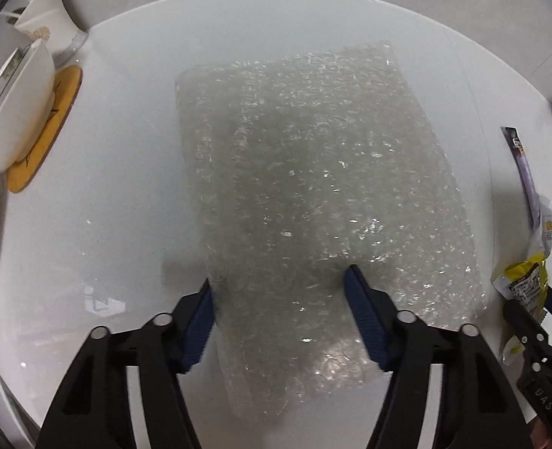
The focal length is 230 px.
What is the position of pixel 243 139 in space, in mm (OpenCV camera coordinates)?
(-20, -52, 137)

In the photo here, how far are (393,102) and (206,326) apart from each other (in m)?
0.18

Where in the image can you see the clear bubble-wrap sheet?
(316,212)

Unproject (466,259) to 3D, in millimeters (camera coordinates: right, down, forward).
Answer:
(129, 25, 119)

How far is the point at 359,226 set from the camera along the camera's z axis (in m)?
0.13

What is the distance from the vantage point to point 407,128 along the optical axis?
5.29 inches

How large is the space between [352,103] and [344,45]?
0.221 ft

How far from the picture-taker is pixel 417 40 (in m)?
0.15

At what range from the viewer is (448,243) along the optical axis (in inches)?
4.80

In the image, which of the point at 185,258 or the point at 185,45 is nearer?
the point at 185,258

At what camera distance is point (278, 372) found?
0.12m

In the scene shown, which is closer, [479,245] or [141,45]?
[479,245]

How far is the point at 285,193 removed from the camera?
0.13m

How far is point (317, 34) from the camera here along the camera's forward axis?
15.1 cm

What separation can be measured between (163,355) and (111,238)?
0.365 feet

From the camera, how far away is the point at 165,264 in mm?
128

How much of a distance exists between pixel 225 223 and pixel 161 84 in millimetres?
132

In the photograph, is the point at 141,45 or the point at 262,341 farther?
the point at 141,45
